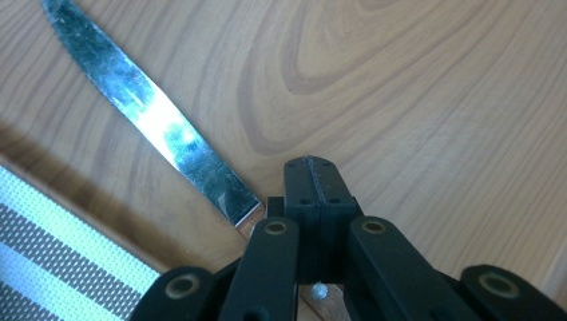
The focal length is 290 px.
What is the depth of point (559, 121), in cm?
12.5
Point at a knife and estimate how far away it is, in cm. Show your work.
Position in the image: (121, 80)
Endpoints: (131, 121), (162, 92)
Apparent span = sqrt((162 - 131)**2 + (121 - 92)**2) = 42 px
Physical span ~ 1.5 cm
Distance from the camera = focal length * physical span / apparent span = 290 * 1.5 / 42 = 10.4 cm
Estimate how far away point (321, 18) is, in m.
0.114
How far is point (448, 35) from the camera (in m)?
0.120
